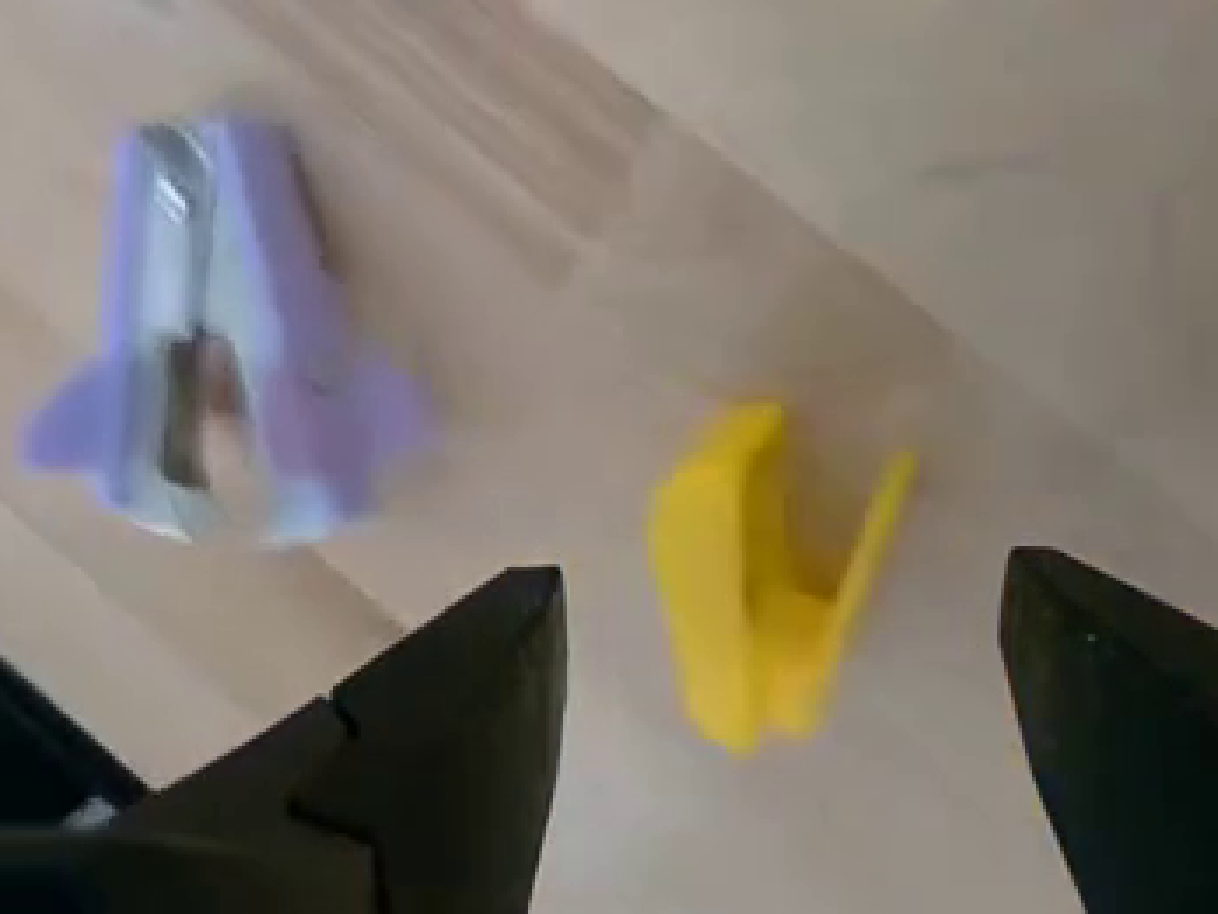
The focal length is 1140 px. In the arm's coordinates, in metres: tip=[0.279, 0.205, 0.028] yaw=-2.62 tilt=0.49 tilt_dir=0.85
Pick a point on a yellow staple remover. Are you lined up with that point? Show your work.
Yellow staple remover: at (754, 579)
Spot straight below the gripper: (872, 465)
Offset right in the image ≈ -0.008 m
Offset up in the image ≈ -0.008 m
Image right, in the arm's axes = (cos(yaw), sin(yaw)) = (cos(-2.62), sin(-2.62)) = (-0.867, -0.498)
Image up, in the arm's axes = (-sin(yaw), cos(yaw)) = (0.498, -0.867)
Move = offset right × image right + offset up × image up = -0.008 × (-0.867, -0.498) + (-0.008) × (0.498, -0.867) = (0.003, 0.011) m
Goal = tip + move = (0.279, 0.205) + (0.003, 0.011) = (0.282, 0.216) m
Length of the move = √(0.003² + 0.011²) = 0.011 m
Lined up (within 0.02 m)? 0.011 < 0.02, so yes
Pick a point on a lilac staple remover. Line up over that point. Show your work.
Lilac staple remover: at (218, 327)
Spot straight below the gripper: (872, 465)
Offset right in the image ≈ -0.079 m
Offset up in the image ≈ 0.009 m
Image right, in the arm's axes = (cos(yaw), sin(yaw)) = (cos(-2.62), sin(-2.62)) = (-0.867, -0.498)
Image up, in the arm's axes = (-sin(yaw), cos(yaw)) = (0.498, -0.867)
Move = offset right × image right + offset up × image up = -0.079 × (-0.867, -0.498) + 0.009 × (0.498, -0.867) = (0.073, 0.032) m
Goal = tip + move = (0.279, 0.205) + (0.073, 0.032) = (0.352, 0.237) m
Length of the move = √(0.073² + 0.032²) = 0.080 m
Lined up before the move (within 0.02 m)? 0.080 ≥ 0.02, so no
